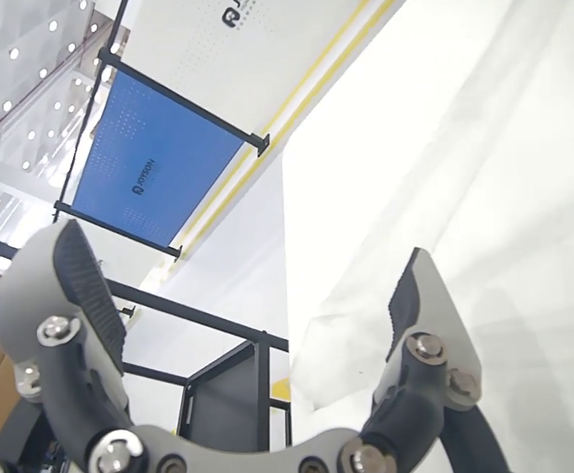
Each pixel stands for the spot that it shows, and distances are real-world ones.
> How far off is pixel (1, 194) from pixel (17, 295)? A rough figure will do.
The 3D distance between pixel (17, 295) and pixel (1, 194) comes to 581 cm.
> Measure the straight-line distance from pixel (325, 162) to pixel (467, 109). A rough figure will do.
The 3D distance between pixel (325, 162) and pixel (467, 109) comes to 14 cm.
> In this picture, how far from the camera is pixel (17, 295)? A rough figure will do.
Seen from the camera, pixel (17, 295) lies at a depth of 7 cm.
